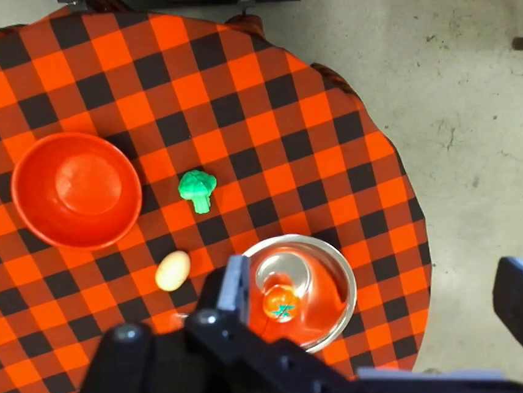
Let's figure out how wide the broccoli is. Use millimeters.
49 mm
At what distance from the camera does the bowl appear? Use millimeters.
637 mm
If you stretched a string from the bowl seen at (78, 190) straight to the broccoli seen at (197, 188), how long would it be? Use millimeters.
178 mm
